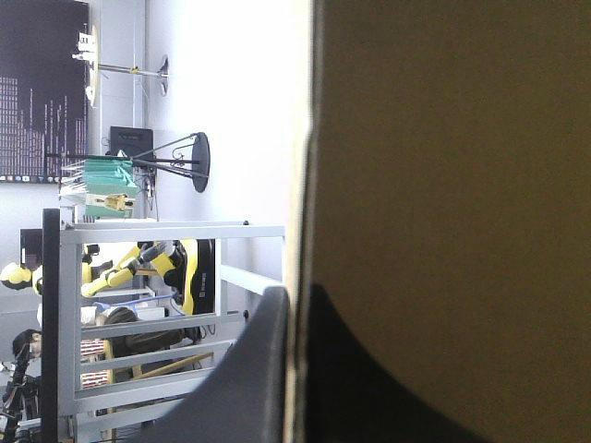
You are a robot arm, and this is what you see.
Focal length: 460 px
Input: Report the depth value at the surface at 20,84. No need to be exact.
Output: approximately 13 feet
Input: If you measured from the camera, how much farther would the surface at 126,102 be than the surface at 251,39? No need to be exact.
Output: approximately 6 feet
Input: Estimate how far from the lens the surface at 78,149 is. No need to be exact.
Output: approximately 14 feet
Input: How far from the camera would you say the surface at 83,120 is? No need to be exact.
Output: approximately 14 feet
Input: Tell me the distance from the viewpoint to the surface at 88,128. No need to be exact.
Output: approximately 14 feet
Input: The surface at 28,48: more than 8 feet from the lens or not? Yes or no?
Output: yes
